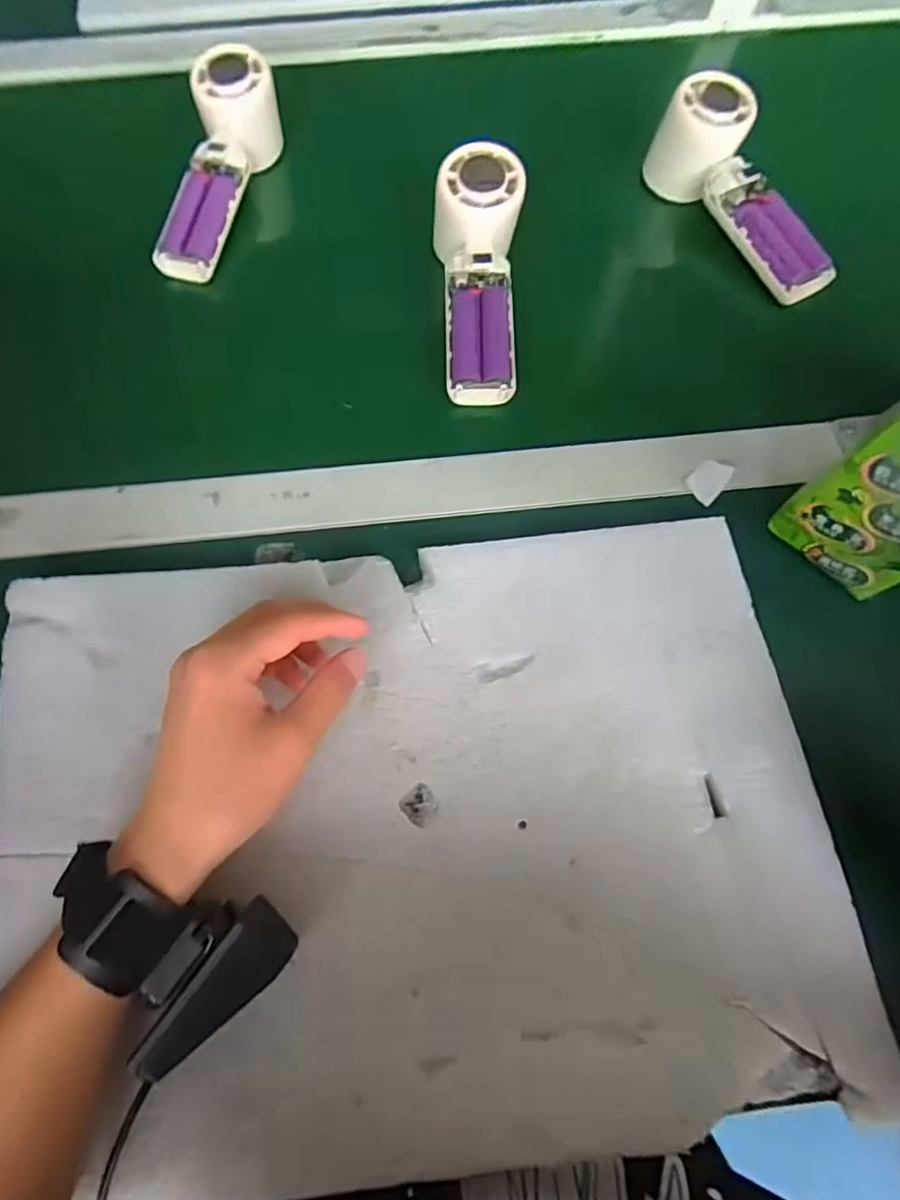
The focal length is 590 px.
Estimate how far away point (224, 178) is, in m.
0.403
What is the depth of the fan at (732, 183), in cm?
39.8
